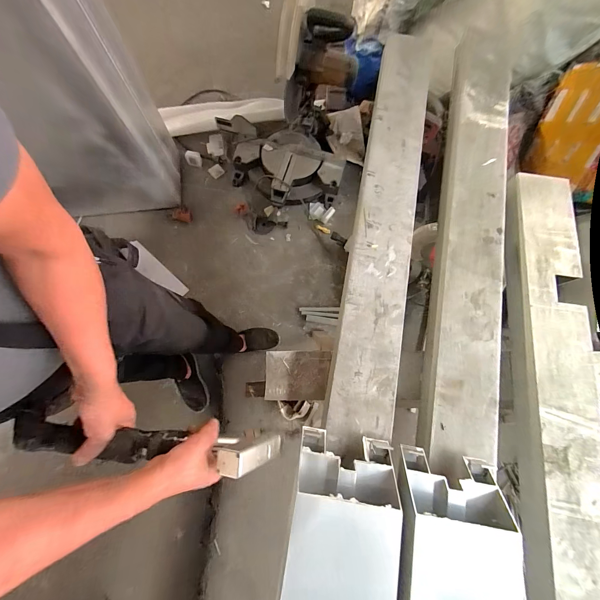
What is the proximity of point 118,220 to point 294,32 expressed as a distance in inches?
40.42

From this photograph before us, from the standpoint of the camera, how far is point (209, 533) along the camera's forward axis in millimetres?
1017

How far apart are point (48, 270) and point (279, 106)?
4.604 ft

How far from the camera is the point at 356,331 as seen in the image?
544 millimetres

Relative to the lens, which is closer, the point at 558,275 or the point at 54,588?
the point at 558,275

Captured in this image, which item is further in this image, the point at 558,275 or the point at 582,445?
the point at 558,275

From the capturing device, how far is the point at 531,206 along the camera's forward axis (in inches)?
24.69

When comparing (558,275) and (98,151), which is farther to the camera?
(98,151)

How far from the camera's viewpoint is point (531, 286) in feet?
1.880

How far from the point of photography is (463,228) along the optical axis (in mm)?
601

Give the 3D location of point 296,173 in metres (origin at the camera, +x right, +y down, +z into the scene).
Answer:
(-0.017, -0.587, 1.303)

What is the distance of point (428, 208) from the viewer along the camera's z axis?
50.06 inches

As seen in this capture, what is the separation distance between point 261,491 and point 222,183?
136.7 centimetres

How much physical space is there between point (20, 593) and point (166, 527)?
48.2 centimetres

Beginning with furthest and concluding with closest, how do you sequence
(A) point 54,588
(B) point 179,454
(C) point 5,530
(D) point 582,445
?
(A) point 54,588
(D) point 582,445
(B) point 179,454
(C) point 5,530

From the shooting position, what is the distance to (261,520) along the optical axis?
1032 millimetres

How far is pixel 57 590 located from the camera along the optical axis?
97.7 centimetres

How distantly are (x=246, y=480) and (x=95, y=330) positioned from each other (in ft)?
3.346

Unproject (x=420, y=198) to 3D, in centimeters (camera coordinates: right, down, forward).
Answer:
(56.0, -46.9, 129.7)

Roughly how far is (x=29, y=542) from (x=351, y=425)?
0.421 m

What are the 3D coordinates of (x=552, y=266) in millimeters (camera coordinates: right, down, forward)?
(529, -70, 587)

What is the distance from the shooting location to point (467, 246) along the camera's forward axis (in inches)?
23.44

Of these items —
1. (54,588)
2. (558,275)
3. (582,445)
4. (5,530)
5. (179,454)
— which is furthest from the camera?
(54,588)
